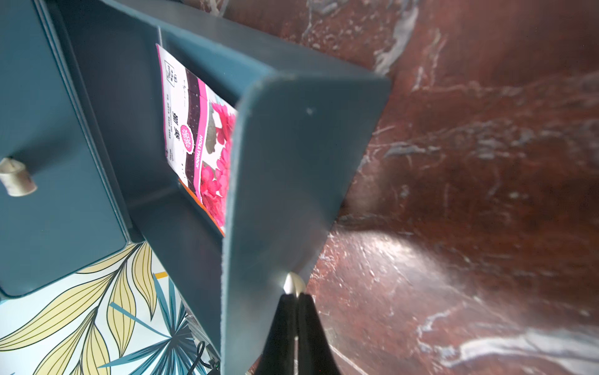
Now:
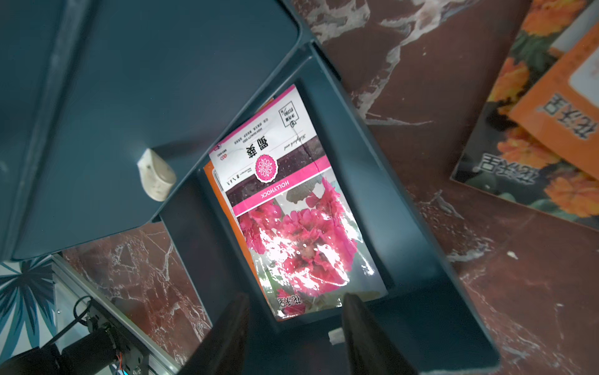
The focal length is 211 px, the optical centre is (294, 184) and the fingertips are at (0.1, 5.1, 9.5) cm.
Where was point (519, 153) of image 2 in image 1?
out of view
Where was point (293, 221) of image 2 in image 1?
[222, 171]
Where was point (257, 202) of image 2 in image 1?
[198, 174]
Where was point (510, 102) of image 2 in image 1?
out of view
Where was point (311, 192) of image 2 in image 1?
[215, 128]
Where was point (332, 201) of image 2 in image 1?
[228, 119]
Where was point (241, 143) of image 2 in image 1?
[172, 134]
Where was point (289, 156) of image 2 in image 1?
[190, 110]
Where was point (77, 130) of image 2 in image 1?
out of view
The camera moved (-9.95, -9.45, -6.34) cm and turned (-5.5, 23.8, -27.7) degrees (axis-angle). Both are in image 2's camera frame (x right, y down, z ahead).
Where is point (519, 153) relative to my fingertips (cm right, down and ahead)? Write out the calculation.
Same point in image 1: out of view, so can't triangulate
Depth by eye ≈ 11.9 cm
Right of the camera ≈ 12.8 cm
Down from the camera ≈ -1.6 cm
Offset = (right, down, depth) - fingertips = (12.8, -1.6, 11.9) - (0.1, 5.1, 9.5) = (12.7, -6.7, 2.4) cm
Is that point where the fingertips would close? no
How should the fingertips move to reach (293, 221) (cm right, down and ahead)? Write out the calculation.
Same point in image 1: (222, 171)
Lens distortion: small
Corrected for the turn = (222, 171) rotated by (5.5, -23.8, 27.7) degrees = (127, 78)
Disparity in x = 127 - 293 = -166 px
Pixels from centre = 127 - 294 = -167 px
Depth = (focal length × move right - pixels from centre × move ahead) / disparity = (211 × (-9.95) - (-167) × (-6.34)) / (-166) = (-2099.45 - 1058.78) / (-166) = -3158.23 / (-166) = 19.0 cm
Right of the camera ≈ -0.1 cm
Down from the camera ≈ 3.1 cm
Offset = (right, down, depth) - fingertips = (-0.1, 3.1, 19.0) - (0.1, 5.1, 9.5) = (-0.2, -2.0, 9.5) cm
Is that point where the fingertips would close? no
